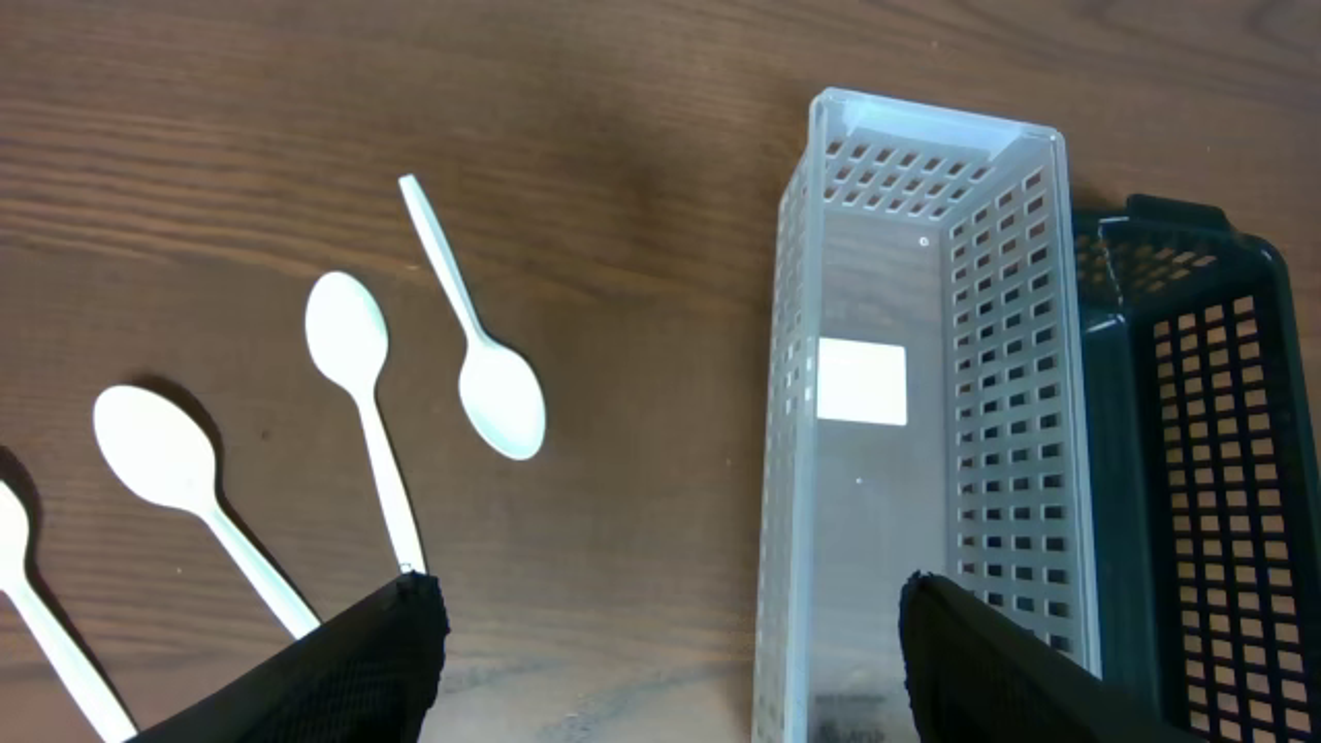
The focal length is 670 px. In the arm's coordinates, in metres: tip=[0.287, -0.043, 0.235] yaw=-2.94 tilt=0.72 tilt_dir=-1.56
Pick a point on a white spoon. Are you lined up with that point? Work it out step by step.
White spoon: pixel (75, 669)
Spot straight below the gripper: (578, 563)
Error right in the image ≈ -0.215 m
Error up in the image ≈ -0.046 m
Image right, in the arm's axes = (cos(yaw), sin(yaw)) = (cos(-2.94), sin(-2.94)) = (-0.980, -0.200)
Image up, in the arm's axes = (-sin(yaw), cos(yaw)) = (0.200, -0.980)
Move = error right × image right + error up × image up = -0.215 × (-0.980, -0.200) + (-0.046) × (0.200, -0.980) = (0.202, 0.088) m
Goal = tip + move = (0.287, -0.043) + (0.202, 0.088) = (0.489, 0.045) m
Length of the move = √(0.202² + 0.088²) = 0.220 m
Lined up (within 0.02 m)? 0.220 ≥ 0.02, so no
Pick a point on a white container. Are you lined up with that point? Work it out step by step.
White container: pixel (929, 426)
Spot straight below the gripper: (578, 563)
Error right in the image ≈ 0.191 m
Error up in the image ≈ 0.075 m
Image right, in the arm's axes = (cos(yaw), sin(yaw)) = (cos(-2.94), sin(-2.94)) = (-0.980, -0.200)
Image up, in the arm's axes = (-sin(yaw), cos(yaw)) = (0.200, -0.980)
Move = error right × image right + error up × image up = 0.191 × (-0.980, -0.200) + 0.075 × (0.200, -0.980) = (-0.172, -0.112) m
Goal = tip + move = (0.287, -0.043) + (-0.172, -0.112) = (0.115, -0.155) m
Length of the move = √((-0.172)² + (-0.112)²) = 0.205 m
Lined up (within 0.02 m)? 0.205 ≥ 0.02, so no
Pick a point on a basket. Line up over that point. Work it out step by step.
Basket: pixel (1200, 424)
Spot straight below the gripper: (578, 563)
Error right in the image ≈ 0.324 m
Error up in the image ≈ 0.074 m
Image right, in the arm's axes = (cos(yaw), sin(yaw)) = (cos(-2.94), sin(-2.94)) = (-0.980, -0.200)
Image up, in the arm's axes = (-sin(yaw), cos(yaw)) = (0.200, -0.980)
Move = error right × image right + error up × image up = 0.324 × (-0.980, -0.200) + 0.074 × (0.200, -0.980) = (-0.303, -0.137) m
Goal = tip + move = (0.287, -0.043) + (-0.303, -0.137) = (-0.016, -0.180) m
Length of the move = √((-0.303)² + (-0.137)²) = 0.333 m
Lined up before the move (within 0.02 m)? 0.333 ≥ 0.02, so no
